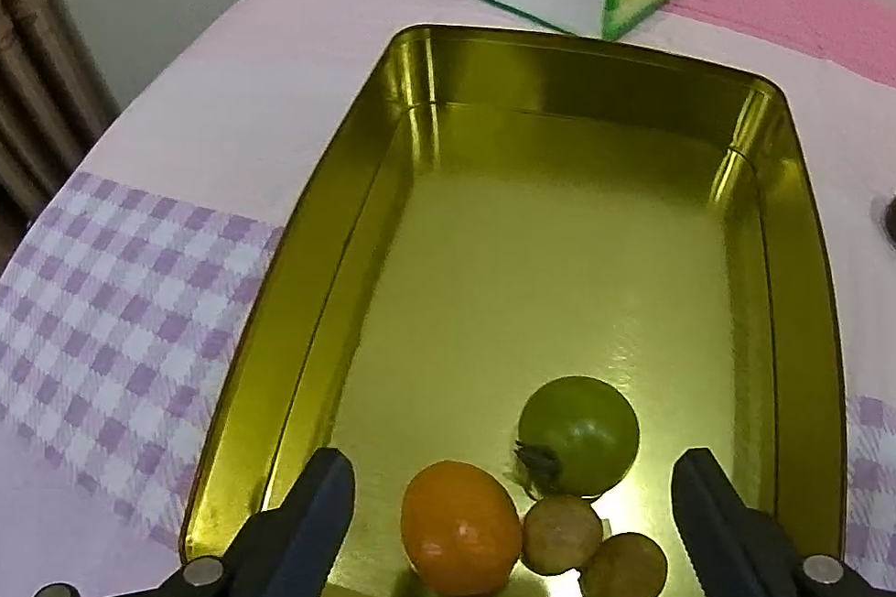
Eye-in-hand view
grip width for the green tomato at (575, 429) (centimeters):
4
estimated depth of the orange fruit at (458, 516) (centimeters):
14
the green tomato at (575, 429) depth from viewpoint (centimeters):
16
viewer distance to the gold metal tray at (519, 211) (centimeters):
23
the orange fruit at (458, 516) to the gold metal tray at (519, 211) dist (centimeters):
13
